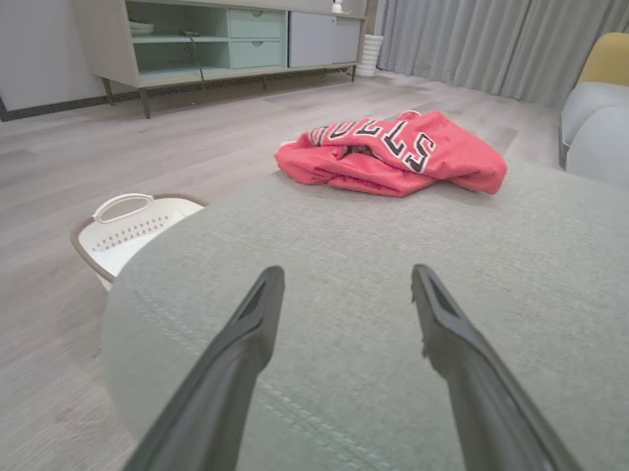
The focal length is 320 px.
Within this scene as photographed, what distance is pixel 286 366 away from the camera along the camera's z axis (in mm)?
180

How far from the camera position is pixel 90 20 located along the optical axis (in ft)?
4.853

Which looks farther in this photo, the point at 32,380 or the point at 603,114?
the point at 603,114

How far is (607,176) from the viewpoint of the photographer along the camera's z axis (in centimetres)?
66.5

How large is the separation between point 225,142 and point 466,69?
2.974 meters

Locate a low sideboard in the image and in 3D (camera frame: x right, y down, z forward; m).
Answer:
(215,39), at (-0.515, -1.028, 1.757)

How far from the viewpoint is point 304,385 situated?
0.171 metres

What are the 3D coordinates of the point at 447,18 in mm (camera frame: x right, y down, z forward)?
(1333, -2191, 3143)

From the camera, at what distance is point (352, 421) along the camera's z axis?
6.14 inches

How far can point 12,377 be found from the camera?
53.9 centimetres

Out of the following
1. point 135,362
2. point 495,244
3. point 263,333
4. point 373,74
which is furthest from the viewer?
point 373,74

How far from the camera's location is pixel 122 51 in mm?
1458

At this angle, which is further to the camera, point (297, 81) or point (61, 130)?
point (297, 81)

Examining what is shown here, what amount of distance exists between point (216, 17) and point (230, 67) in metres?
0.240

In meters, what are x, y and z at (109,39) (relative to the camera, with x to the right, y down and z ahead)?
(-0.883, -0.850, 1.469)

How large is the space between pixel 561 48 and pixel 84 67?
363.7 centimetres

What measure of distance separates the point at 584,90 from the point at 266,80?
2.179m

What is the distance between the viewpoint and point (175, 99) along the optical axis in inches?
77.16
